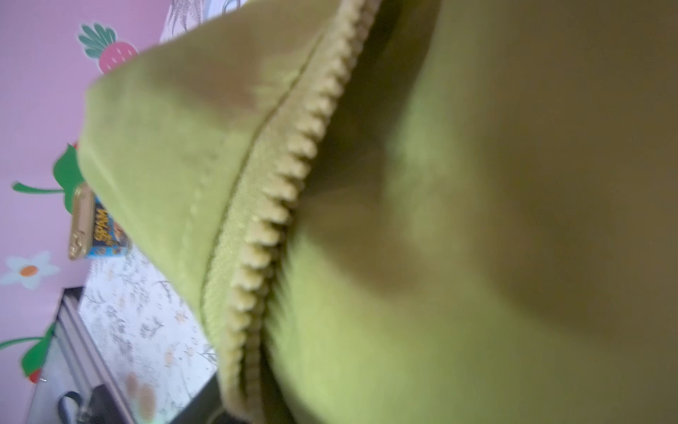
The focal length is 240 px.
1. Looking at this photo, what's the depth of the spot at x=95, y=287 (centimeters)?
About 38.6cm.
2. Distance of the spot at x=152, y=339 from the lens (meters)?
I'd estimate 0.299m.
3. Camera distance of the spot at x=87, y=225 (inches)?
Approximately 12.5in.
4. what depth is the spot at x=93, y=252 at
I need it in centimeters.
Roughly 31.7cm.
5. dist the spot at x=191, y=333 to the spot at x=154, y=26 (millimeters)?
Roughly 495mm in a straight line.
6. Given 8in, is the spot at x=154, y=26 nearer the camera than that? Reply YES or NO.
NO
